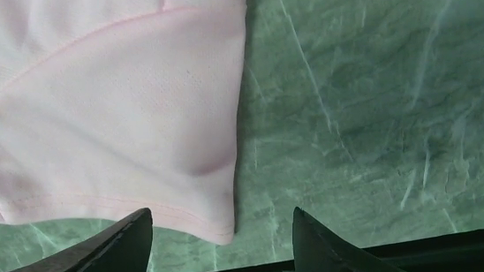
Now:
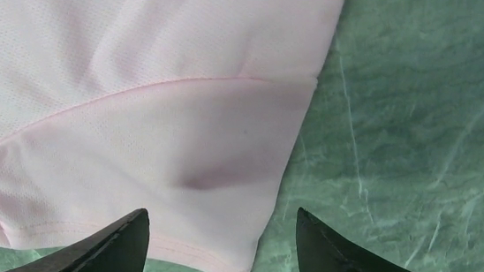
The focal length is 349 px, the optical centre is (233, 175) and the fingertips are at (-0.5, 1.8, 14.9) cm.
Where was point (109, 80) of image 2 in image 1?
[48, 39]
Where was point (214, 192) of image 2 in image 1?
[176, 145]
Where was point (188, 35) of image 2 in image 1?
out of view
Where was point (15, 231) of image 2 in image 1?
[5, 206]
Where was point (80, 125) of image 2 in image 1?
[35, 91]
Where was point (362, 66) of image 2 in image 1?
out of view
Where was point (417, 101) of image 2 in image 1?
[366, 6]
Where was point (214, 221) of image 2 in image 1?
[185, 177]
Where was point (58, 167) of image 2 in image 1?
[29, 138]
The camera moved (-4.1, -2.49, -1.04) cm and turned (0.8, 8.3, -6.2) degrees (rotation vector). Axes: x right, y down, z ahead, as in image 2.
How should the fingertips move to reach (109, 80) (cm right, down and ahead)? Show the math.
Match in image 1: (48, 39)
Lens distortion: small
With the camera's turn undone = (48, 39) rotated by (-0.8, -8.3, 6.2) degrees = (-3, 9)
Shift in x = -3 − 109 = -112 px
Pixels from centre = -3 − 233 = -236 px
Depth = (focal length × move right − pixels from centre × move ahead) ÷ shift = (349 × (-4.1) − (-236) × (-1.04)) ÷ (-112) = (-1430.9 − 245.44) ÷ (-112) = -1676.34 ÷ (-112) = 15.0 cm
Right of the camera = (x − centre x) × depth ÷ focal length = (109 − 233) × 15.0 ÷ 349 = -5.3 cm
Down from the camera = (y − centre y) × depth ÷ focal length = (80 − 175) × 15.0 ÷ 349 = -4.1 cm
From the fingertips = (right, down, depth) − fingertips = (-5.3, -4.1, 15.0) − (-0.5, 1.8, 14.9) = (-4.8, -5.9, 0.1) cm
Between the fingers? no
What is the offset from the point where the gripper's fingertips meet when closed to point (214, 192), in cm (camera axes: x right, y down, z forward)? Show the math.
Match in image 1: (176, 145)
Lens distortion: small
With the camera's turn undone = (176, 145) rotated by (-0.8, -8.3, 6.2) degrees = (126, 140)
Shift in x = 126 − 214 = -88 px
Pixels from centre = 126 − 233 = -107 px
Depth = (focal length × move right − pixels from centre × move ahead) ÷ shift = (349 × (-4.1) − (-107) × (-1.04)) ÷ (-88) = (-1430.9 − 111.28) ÷ (-88) = -1542.18 ÷ (-88) = 17.5 cm
Right of the camera = (x − centre x) × depth ÷ focal length = (214 − 233) × 17.5 ÷ 349 = -1.0 cm
Down from the camera = (y − centre y) × depth ÷ focal length = (192 − 175) × 17.5 ÷ 349 = 0.9 cm
From the fingertips = (right, down, depth) − fingertips = (-1.0, 0.9, 17.5) − (-0.5, 1.8, 14.9) = (-0.5, -0.9, 2.6) cm
Between the fingers? no
